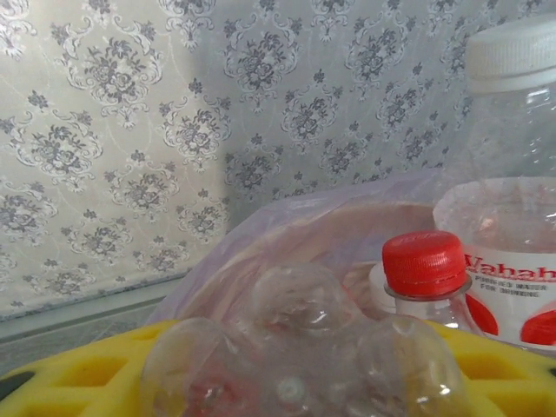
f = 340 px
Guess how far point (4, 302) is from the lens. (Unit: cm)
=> 39.6 cm
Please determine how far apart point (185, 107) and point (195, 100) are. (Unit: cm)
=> 1.1 cm
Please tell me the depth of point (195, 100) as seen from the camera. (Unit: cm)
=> 29.6 cm
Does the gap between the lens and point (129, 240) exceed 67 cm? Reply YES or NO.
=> NO
